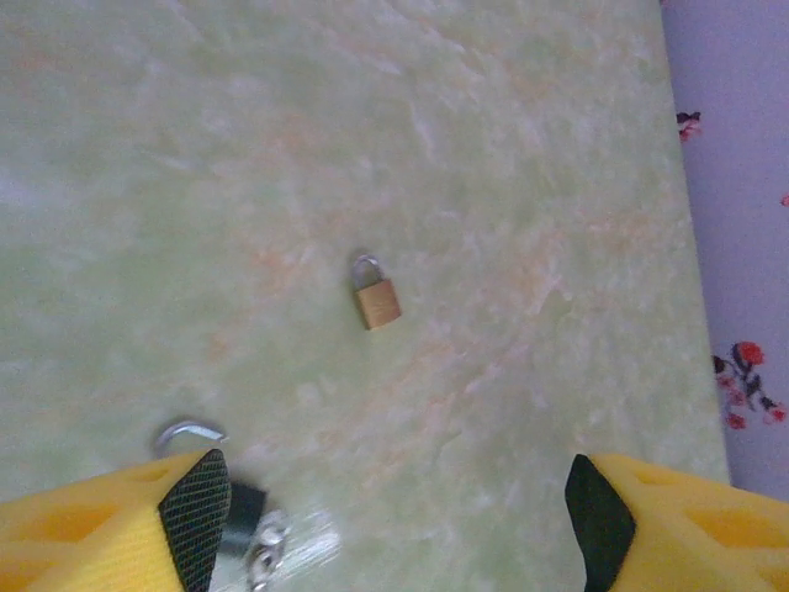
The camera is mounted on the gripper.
Q: From end to end, how long is the brass padlock?
A: 4.3 cm
Q: How far does the camera sit from the brass padlock?
A: 28.4 cm
